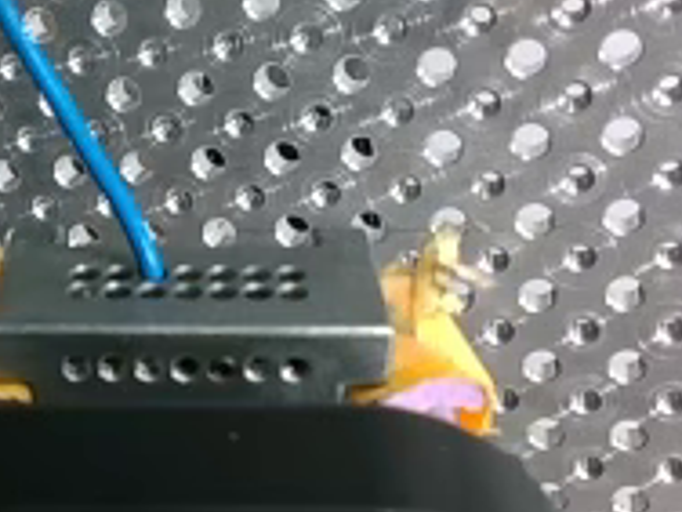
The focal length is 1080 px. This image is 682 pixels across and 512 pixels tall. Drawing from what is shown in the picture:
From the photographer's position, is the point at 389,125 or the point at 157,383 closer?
the point at 157,383

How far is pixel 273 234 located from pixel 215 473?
0.208 meters

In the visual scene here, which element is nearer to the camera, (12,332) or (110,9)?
(12,332)

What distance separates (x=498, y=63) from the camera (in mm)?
260

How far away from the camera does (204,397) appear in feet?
0.386

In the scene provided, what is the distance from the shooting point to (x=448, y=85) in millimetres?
264

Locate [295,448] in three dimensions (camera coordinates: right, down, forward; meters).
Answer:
(-0.003, 0.015, 0.084)

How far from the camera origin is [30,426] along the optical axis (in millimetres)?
84

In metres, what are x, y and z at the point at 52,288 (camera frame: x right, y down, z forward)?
(-0.032, 0.004, 0.118)

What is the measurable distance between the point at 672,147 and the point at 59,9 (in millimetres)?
152

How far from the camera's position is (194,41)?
0.269 meters

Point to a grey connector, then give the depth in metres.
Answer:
(183, 310), 0.116 metres

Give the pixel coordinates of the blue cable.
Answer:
[16,16]

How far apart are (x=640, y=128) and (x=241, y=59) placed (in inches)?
3.73

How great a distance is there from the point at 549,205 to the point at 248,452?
19.9cm

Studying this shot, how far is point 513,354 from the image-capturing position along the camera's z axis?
0.952 ft

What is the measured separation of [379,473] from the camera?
0.082 metres

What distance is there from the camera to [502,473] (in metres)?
0.088

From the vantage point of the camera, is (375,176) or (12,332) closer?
(12,332)
